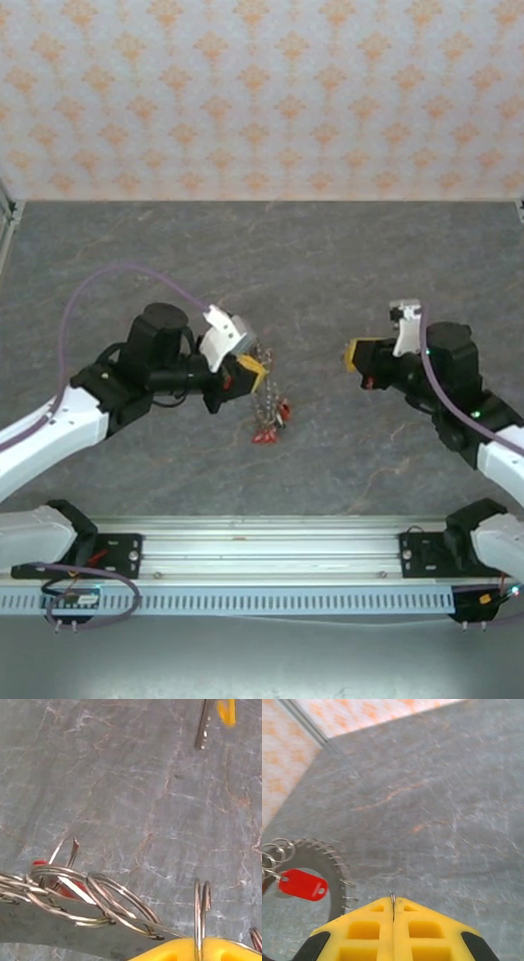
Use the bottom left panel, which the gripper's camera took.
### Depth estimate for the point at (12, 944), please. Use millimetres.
269 mm

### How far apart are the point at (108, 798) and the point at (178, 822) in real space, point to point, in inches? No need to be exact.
2 in

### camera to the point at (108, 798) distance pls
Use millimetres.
337 mm

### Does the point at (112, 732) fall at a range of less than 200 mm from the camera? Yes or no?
no

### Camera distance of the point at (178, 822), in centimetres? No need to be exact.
33 cm

